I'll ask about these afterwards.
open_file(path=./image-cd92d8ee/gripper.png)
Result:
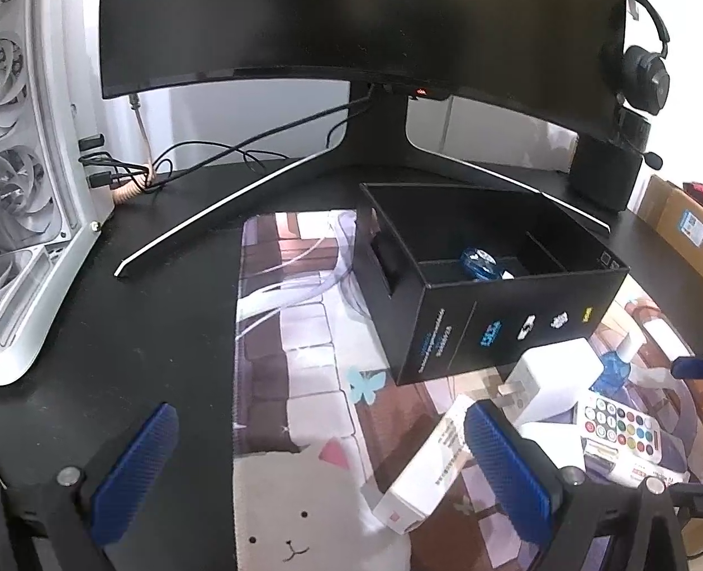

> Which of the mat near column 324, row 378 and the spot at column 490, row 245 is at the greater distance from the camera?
The spot at column 490, row 245
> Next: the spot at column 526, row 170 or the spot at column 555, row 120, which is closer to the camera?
The spot at column 555, row 120
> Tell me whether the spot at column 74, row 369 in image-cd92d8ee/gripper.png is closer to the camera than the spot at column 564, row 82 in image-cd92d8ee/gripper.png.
Yes
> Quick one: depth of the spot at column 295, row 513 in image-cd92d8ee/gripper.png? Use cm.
13.0 cm
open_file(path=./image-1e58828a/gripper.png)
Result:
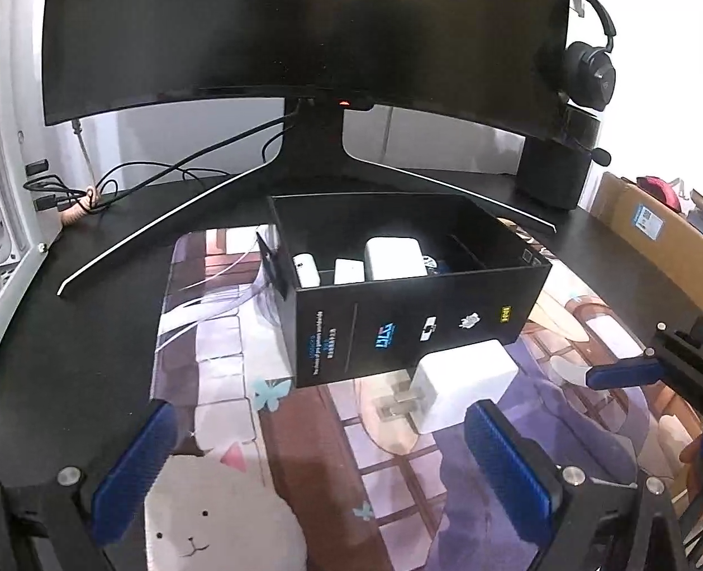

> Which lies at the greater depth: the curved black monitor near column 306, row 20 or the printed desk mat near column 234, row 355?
The curved black monitor
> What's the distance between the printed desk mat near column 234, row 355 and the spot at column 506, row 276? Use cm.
18.1 cm
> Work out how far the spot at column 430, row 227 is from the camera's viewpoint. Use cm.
30.5 cm
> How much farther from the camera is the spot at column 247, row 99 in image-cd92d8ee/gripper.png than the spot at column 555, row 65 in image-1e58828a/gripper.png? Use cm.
12.6 cm
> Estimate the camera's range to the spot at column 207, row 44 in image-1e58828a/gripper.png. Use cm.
23.4 cm
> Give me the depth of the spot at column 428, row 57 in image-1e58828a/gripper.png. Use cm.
30.2 cm
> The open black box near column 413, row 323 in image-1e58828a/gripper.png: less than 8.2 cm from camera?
No
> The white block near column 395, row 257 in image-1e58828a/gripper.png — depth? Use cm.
25.1 cm
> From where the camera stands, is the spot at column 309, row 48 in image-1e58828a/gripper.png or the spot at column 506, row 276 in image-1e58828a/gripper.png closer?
The spot at column 506, row 276 in image-1e58828a/gripper.png
